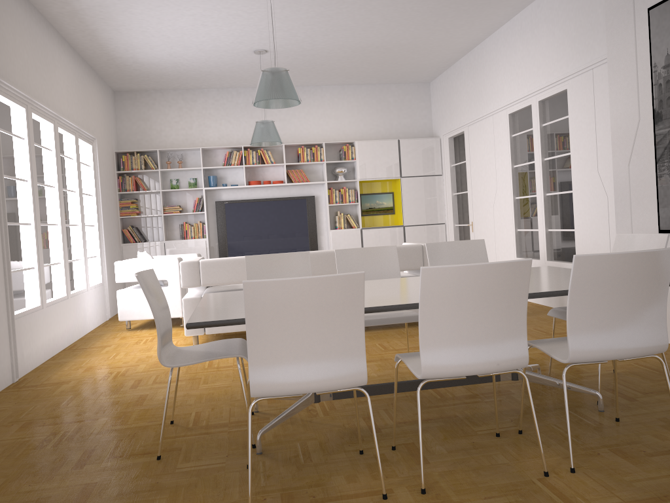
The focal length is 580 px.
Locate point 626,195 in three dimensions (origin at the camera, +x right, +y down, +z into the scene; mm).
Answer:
(2513, -377, 5001)

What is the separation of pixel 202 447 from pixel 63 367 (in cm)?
272

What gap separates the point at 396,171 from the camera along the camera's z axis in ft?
32.2

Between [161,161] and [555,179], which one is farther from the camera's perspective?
[161,161]

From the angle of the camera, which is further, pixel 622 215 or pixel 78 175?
pixel 78 175

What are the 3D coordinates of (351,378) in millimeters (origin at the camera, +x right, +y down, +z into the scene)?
(64, 556, 2325)

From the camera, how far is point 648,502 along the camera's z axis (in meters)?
2.18

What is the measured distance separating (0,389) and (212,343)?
2224 mm

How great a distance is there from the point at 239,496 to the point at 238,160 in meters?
7.52

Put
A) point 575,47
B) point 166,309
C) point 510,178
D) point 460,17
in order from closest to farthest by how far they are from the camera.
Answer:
point 166,309, point 575,47, point 460,17, point 510,178

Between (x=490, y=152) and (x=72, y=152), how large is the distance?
541 centimetres

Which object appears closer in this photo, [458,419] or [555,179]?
[458,419]

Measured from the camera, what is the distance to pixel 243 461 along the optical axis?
2.81 meters

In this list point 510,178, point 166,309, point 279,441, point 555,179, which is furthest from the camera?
point 510,178

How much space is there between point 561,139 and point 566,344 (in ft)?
13.5

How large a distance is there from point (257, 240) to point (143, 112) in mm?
2810

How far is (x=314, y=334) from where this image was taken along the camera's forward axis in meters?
2.28

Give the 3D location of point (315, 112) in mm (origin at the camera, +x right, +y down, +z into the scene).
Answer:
(-343, -2172, 9980)

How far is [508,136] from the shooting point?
747 centimetres

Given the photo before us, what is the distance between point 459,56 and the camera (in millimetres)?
8709

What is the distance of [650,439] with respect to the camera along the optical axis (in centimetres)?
276

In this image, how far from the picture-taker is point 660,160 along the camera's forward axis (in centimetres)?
455

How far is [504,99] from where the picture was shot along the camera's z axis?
7513 mm
